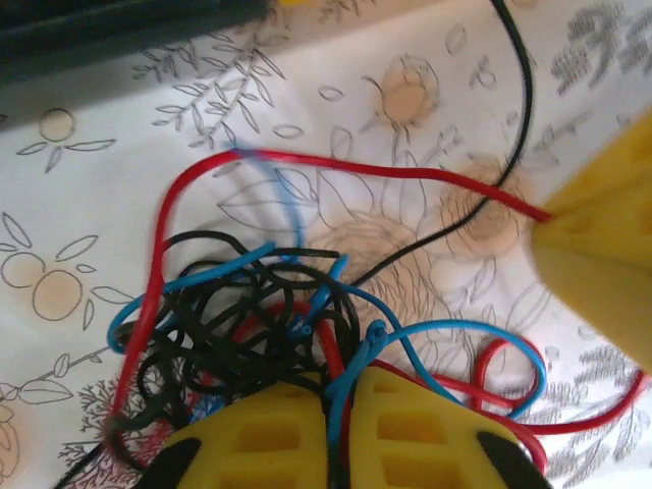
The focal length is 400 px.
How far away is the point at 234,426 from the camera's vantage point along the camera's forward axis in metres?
0.068

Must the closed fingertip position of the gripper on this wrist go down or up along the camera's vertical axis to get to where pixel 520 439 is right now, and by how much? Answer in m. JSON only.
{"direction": "down", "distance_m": 0.020}

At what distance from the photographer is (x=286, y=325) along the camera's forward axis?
0.321 ft

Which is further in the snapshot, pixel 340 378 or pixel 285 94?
pixel 285 94

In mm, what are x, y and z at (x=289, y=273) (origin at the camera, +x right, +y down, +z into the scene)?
(-10, 7, 103)

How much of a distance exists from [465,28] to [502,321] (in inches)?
3.32

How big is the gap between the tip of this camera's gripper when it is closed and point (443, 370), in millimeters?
35

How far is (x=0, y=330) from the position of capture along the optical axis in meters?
0.096

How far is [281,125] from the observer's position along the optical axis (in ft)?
0.344

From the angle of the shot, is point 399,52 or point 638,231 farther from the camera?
point 399,52

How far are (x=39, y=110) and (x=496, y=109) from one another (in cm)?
12.1

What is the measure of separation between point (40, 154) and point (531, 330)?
139 mm

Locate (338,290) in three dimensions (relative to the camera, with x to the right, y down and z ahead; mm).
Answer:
(2, 11, 99)

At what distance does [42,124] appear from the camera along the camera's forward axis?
0.097m

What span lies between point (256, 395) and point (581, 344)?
0.318 ft

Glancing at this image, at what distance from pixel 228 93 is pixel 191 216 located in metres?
0.034

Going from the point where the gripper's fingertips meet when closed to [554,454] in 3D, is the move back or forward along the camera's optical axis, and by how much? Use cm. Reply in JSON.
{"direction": "forward", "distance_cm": 2.1}

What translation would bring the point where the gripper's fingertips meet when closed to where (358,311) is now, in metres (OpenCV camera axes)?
(0.006, -0.017, 0.014)

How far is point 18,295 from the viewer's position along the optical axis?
97 mm

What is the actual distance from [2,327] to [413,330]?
103mm

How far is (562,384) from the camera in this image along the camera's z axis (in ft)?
0.379

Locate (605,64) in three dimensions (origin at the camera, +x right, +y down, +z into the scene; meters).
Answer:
(0.083, -0.054, 0.117)

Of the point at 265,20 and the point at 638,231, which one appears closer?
the point at 638,231

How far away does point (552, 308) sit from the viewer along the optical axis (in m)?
0.115

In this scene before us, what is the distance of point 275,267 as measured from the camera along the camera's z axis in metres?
0.102
